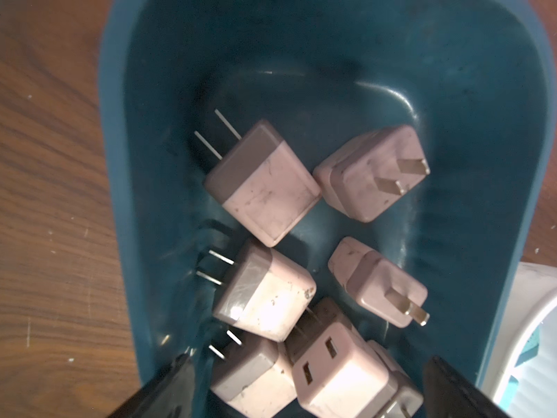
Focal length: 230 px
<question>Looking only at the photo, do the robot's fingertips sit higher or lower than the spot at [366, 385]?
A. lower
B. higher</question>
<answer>B</answer>
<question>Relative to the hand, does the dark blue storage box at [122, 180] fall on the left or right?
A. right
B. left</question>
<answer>B</answer>
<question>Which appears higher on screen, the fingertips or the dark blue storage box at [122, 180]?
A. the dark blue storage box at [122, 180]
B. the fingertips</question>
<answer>A</answer>
